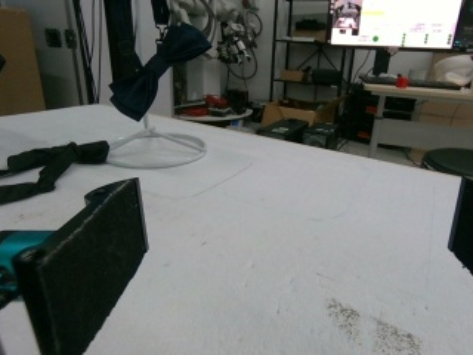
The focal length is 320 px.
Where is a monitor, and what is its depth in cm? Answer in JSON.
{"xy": [377, 24], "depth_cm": 156.4}
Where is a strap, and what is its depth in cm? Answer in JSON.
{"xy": [55, 159], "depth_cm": 33.2}
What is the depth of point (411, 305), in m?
0.191
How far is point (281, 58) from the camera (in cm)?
321.7
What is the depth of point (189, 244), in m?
0.236
